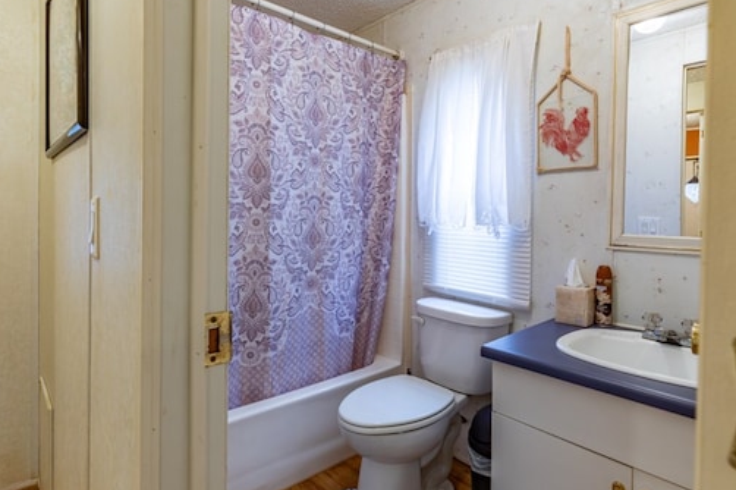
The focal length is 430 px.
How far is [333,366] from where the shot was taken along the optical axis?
2.12 metres

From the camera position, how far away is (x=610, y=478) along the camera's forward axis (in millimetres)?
1088

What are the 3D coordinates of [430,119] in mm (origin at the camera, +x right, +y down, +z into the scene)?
(304, -610, 2024)

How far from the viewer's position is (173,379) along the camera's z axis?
0.66 meters

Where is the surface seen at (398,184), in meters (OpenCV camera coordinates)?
(0.16, -0.33, 2.25)

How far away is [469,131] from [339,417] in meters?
1.29

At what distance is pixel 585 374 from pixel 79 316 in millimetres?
1285

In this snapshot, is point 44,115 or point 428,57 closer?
point 44,115

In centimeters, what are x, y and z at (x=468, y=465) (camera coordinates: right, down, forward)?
(46, 101, 200)

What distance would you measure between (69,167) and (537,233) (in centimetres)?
161

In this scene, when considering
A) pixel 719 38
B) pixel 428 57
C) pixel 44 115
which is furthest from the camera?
pixel 428 57

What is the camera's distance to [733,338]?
0.23 metres

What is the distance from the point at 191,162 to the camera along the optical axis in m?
0.65

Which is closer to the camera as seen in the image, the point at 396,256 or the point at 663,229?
the point at 663,229

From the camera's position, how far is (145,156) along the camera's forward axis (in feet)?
2.07

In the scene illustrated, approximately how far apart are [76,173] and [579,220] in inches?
63.4

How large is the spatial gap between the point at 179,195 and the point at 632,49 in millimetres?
1530

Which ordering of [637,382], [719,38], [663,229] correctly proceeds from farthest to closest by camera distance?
[663,229] → [637,382] → [719,38]

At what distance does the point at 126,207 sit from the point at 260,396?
4.49ft

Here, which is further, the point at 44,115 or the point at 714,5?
the point at 44,115

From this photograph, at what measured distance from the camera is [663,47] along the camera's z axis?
53.0 inches

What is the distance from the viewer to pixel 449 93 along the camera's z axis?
1.93 meters

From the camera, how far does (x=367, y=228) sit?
2151 millimetres
